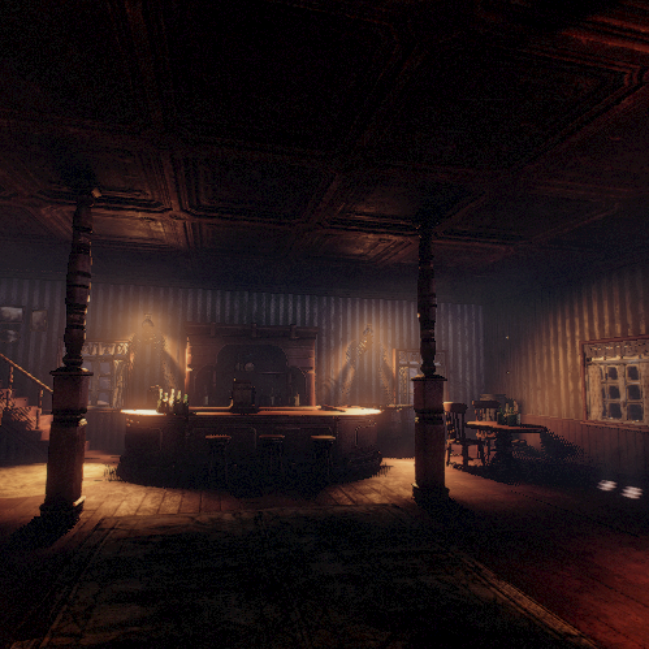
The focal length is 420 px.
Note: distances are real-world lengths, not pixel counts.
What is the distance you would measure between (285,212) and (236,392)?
3.28m

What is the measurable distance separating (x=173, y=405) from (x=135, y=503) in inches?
87.8

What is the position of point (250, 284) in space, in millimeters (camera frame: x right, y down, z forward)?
(-1856, -986, 10199)

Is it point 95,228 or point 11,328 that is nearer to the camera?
point 95,228

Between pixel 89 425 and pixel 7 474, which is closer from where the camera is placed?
pixel 7 474

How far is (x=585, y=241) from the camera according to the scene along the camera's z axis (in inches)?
284

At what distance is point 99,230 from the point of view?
21.6ft

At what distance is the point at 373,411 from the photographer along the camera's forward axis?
27.4ft

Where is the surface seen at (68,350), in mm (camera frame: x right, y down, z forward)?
(-2955, 301, 4607)

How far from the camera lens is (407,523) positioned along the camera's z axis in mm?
4596

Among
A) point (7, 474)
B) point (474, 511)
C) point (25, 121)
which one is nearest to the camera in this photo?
point (25, 121)

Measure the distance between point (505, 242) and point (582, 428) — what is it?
14.1 ft

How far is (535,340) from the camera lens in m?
10.0

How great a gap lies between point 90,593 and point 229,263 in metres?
6.46

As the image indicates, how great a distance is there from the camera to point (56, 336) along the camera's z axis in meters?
8.98

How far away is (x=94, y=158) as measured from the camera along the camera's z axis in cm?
442

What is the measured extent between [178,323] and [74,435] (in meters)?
5.47

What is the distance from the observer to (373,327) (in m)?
11.0

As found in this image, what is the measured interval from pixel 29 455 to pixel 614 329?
11.2m

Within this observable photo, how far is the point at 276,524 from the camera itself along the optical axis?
14.3 ft

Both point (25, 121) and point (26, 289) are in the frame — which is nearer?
point (25, 121)

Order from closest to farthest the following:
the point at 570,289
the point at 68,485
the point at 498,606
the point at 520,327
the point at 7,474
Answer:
1. the point at 498,606
2. the point at 68,485
3. the point at 7,474
4. the point at 570,289
5. the point at 520,327

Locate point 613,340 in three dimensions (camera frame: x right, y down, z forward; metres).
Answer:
(5.32, 0.30, 8.05)
